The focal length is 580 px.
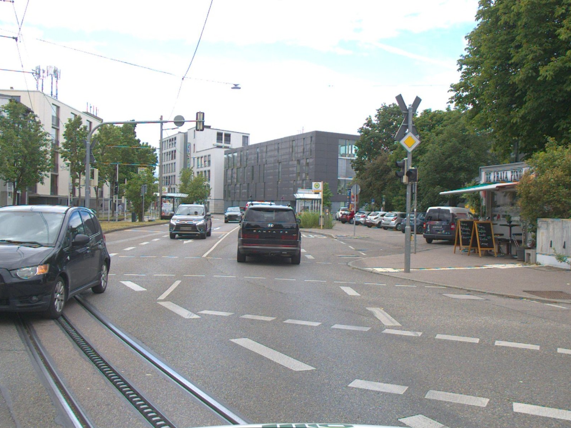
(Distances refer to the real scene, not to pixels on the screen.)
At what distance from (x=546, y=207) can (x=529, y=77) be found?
5673mm

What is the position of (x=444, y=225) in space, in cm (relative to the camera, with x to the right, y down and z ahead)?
(785, 54, 2848)

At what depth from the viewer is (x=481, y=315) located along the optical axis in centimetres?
904

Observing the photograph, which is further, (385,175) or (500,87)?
(385,175)

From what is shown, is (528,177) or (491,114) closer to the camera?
(528,177)

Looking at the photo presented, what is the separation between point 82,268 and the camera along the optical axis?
29.8ft

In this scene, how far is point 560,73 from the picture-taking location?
22413 millimetres

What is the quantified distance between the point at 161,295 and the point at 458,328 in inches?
204

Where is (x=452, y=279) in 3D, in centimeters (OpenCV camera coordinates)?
(418, 157, 1449)

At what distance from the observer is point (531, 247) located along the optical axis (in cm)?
1876

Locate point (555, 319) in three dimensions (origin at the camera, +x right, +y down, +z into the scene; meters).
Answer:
(4.32, 1.62, 9.31)

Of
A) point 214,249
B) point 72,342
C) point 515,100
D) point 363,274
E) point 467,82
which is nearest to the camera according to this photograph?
point 72,342

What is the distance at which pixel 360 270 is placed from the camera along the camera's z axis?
16.4 metres

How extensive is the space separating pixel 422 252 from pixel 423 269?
20.8ft

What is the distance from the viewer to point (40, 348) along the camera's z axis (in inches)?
250

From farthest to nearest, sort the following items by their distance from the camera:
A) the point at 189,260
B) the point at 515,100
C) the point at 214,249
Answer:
the point at 515,100 > the point at 214,249 > the point at 189,260

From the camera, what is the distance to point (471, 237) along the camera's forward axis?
21.5 metres

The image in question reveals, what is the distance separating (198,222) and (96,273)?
1870 cm

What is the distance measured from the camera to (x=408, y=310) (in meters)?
9.36

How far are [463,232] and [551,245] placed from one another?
4.29m

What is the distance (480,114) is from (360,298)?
21131mm

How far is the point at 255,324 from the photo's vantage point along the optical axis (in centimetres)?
791
